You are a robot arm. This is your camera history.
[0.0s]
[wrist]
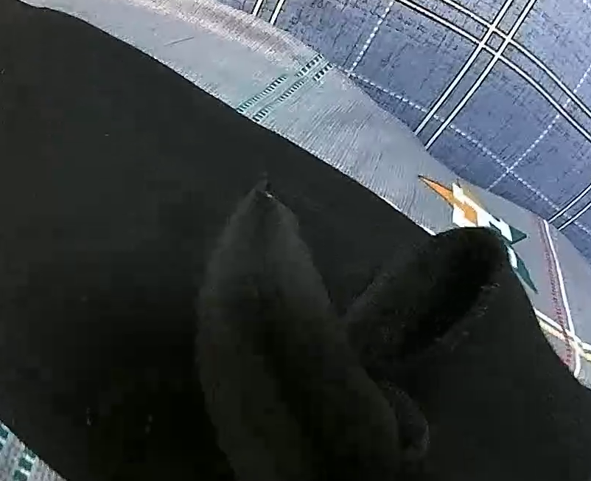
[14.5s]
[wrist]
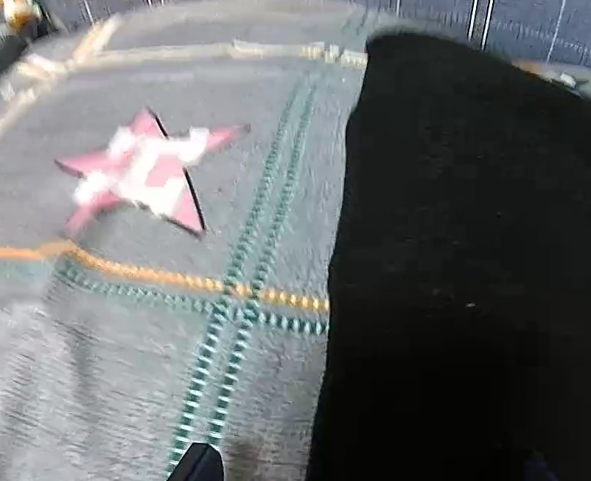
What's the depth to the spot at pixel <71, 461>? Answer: 12.8 cm
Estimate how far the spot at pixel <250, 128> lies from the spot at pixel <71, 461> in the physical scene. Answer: 17.3 cm
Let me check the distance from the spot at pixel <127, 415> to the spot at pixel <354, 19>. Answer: 34.3 cm
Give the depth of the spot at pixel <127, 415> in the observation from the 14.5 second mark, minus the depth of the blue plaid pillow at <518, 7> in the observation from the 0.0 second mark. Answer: -17.3 cm
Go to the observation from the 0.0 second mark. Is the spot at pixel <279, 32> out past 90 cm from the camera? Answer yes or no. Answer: No
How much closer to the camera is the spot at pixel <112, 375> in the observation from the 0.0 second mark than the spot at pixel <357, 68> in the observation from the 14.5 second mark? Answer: 14.8 cm
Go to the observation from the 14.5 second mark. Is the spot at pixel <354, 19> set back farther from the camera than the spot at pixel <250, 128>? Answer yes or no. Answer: Yes
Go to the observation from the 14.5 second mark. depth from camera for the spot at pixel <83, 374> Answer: 14.6 cm
